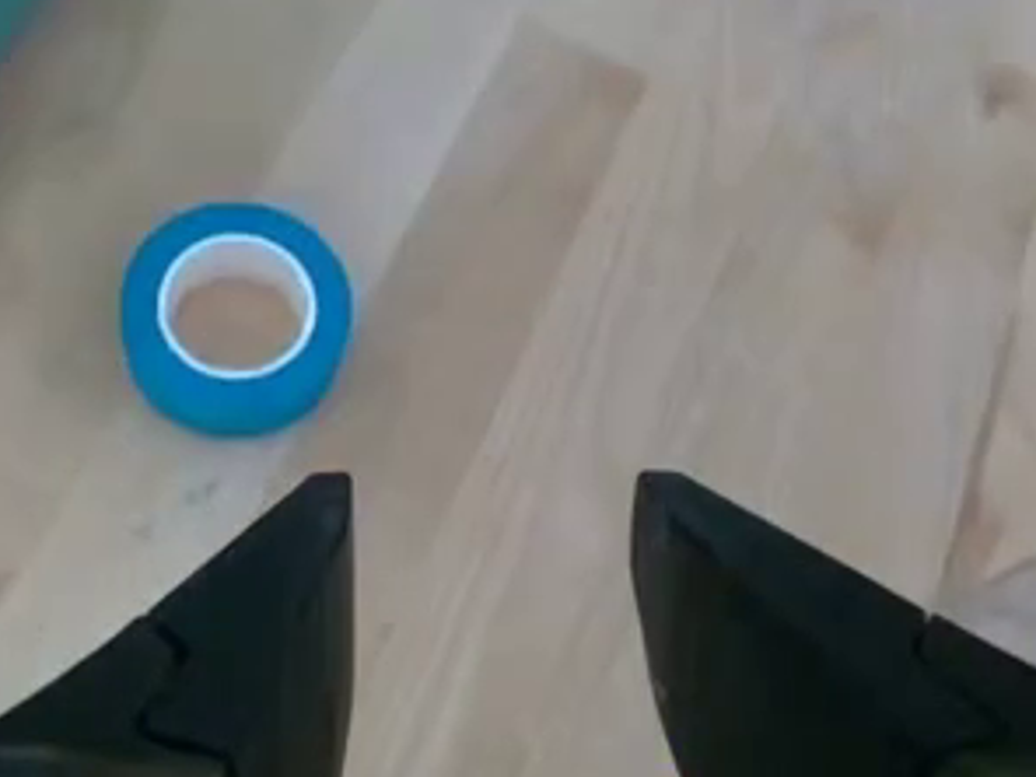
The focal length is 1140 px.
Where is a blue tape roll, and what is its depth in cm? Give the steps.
Location: (222, 243)
Endpoints: (120, 320), (351, 320)
Span in the image = 351 - 120 = 231 px
True span ≈ 6.2 cm
Depth = focal length * true span / span in the image = 1140 * 6.2 / 231 = 30.6 cm
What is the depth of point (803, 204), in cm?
37.5
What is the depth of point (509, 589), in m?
0.312
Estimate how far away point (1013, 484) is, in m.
0.346
